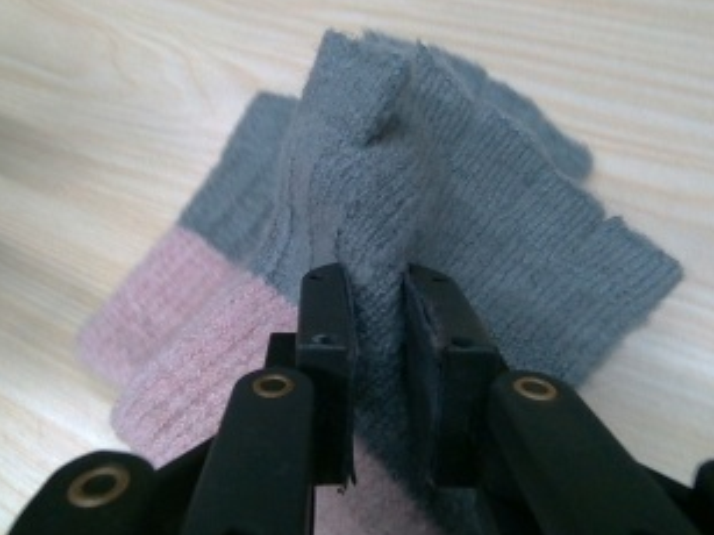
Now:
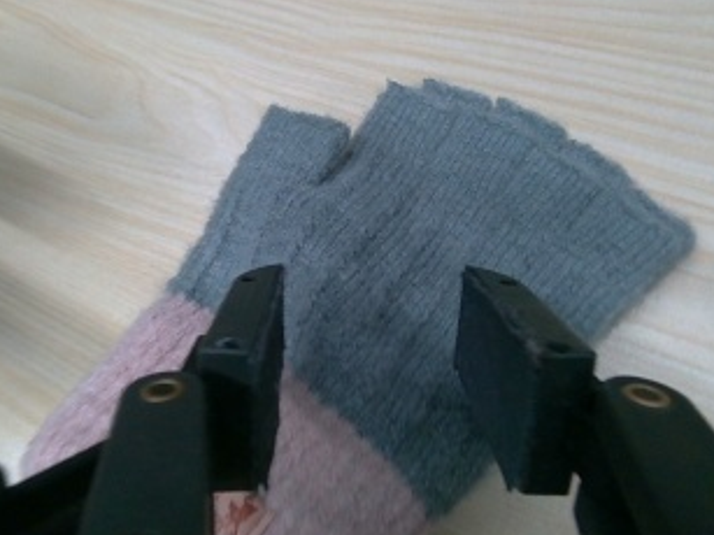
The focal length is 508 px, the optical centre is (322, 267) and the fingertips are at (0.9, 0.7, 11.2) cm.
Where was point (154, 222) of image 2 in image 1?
[134, 169]
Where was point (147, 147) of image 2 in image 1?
[122, 103]
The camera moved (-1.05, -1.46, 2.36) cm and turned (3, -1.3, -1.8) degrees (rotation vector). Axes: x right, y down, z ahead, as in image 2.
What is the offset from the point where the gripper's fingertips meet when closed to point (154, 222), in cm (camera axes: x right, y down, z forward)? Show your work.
Same point in image 1: (134, 169)
Lens distortion: small
Without the rotation = (134, 169) rotated by (-3, 1.3, 1.8) degrees = (151, 191)
Parallax in y = 191 − 222 = -31 px
Pixels from centre = 191 − 267 = -76 px
Depth = (focal length × move down − pixels from centre × move ahead) ÷ parallax = (508 × (-1.46) − (-76) × 2.36) ÷ (-31) = (-741.68 − (-179.36)) ÷ (-31) = -562.32 ÷ (-31) = 18.1 cm
Right of the camera = (x − centre x) × depth ÷ focal length = (154 − 322) × 18.1 ÷ 508 = -6.0 cm
Down from the camera = (y − centre y) × depth ÷ focal length = (222 − 267) × 18.1 ÷ 508 = -1.6 cm
Offset = (right, down, depth) − fingertips = (-6.0, -1.6, 18.1) − (0.9, 0.7, 11.2) = (-6.9, -2.3, 6.9) cm
Between the fingers? no
